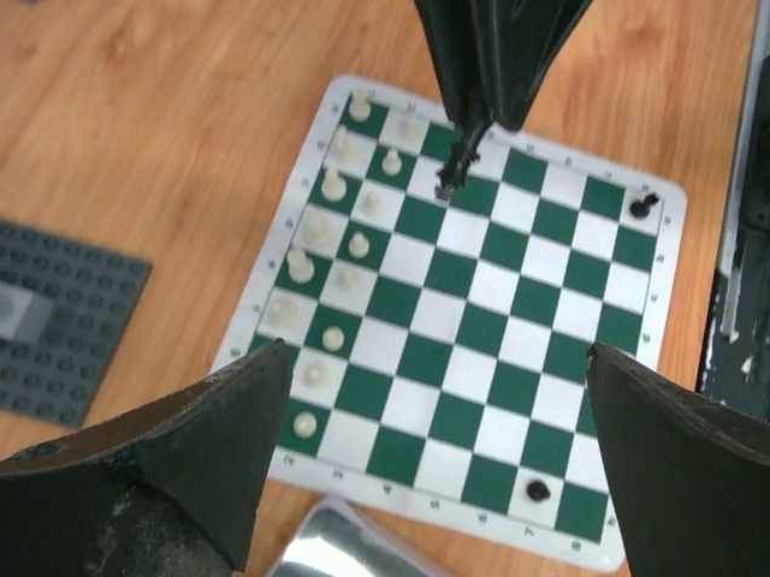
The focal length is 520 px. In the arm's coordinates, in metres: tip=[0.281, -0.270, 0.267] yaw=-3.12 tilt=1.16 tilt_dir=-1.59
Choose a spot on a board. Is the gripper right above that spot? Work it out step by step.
Board: pixel (521, 273)
Spot straight below the gripper: (410, 406)
Error right in the image: about 0.089 m
Error up in the image: about 0.110 m
Image right, in the arm's axes = (cos(yaw), sin(yaw)) = (cos(-3.12), sin(-3.12)) = (-1.000, -0.022)
Image up, in the arm's axes = (-sin(yaw), cos(yaw)) = (0.022, -1.000)
Move = error right * image right + error up * image up = 0.089 * (-1.000, -0.022) + 0.110 * (0.022, -1.000) = (-0.087, -0.112) m
New position = tip + move = (0.281, -0.270) + (-0.087, -0.112) = (0.194, -0.382) m
Length of the move = sqrt((-0.087)^2 + (-0.112)^2) = 0.142 m
Lined up (within 0.02 m)? 0.142 >= 0.02, so no
